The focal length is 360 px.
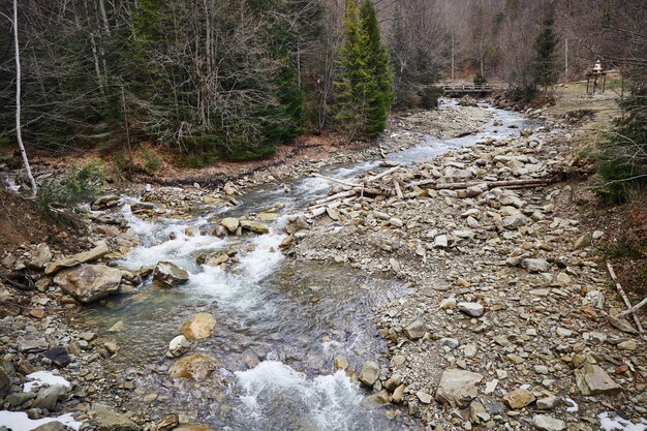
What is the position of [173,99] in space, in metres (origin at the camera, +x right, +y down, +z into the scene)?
(-6.82, -5.25, 16.36)

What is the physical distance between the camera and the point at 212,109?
1688cm

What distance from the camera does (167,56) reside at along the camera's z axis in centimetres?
1526

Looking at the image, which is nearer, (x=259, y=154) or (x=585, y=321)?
(x=585, y=321)

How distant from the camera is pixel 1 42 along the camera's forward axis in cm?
1398

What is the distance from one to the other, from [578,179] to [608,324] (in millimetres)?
7227

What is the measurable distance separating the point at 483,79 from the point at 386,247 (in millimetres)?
45534

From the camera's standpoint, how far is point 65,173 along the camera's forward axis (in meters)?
14.3

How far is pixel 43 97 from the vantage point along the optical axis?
49.6 ft

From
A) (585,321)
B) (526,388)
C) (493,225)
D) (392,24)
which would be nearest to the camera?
(526,388)

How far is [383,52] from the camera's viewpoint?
2275cm

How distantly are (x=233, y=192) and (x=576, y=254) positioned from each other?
12.1 m

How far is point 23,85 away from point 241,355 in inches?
633

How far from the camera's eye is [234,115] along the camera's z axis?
53.8 feet

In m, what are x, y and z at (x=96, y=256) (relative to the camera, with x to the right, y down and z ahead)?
(-5.70, 1.04, 9.06)

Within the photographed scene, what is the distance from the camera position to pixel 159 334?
691 cm

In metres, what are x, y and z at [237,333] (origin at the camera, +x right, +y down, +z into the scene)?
(-1.68, 2.30, 7.04)

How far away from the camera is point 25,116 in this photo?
50.9 ft

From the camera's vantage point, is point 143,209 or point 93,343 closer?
point 93,343

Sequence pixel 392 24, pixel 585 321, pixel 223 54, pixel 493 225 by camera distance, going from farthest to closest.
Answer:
pixel 392 24
pixel 223 54
pixel 493 225
pixel 585 321

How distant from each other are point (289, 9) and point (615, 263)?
2095cm

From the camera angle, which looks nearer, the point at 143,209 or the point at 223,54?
the point at 143,209

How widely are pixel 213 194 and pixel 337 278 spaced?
27.5 ft
